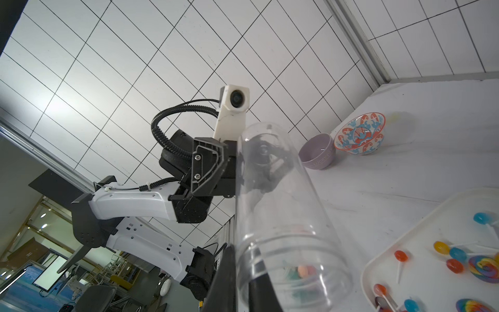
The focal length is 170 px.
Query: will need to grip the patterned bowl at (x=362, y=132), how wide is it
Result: 11.5 centimetres
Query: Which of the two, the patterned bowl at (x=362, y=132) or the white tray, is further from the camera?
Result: the patterned bowl
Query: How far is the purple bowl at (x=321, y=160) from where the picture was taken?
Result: 49.4 centimetres
